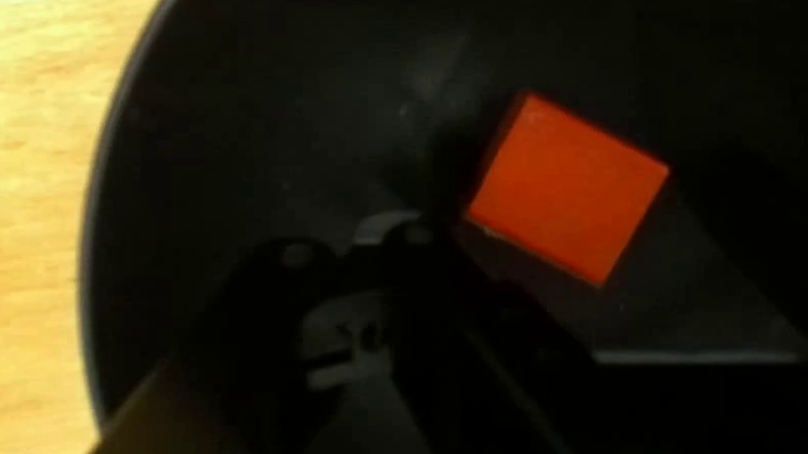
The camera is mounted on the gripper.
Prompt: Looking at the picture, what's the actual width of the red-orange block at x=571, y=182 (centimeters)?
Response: about 3.0 cm

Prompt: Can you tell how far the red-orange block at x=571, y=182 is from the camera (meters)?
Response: about 0.139 m

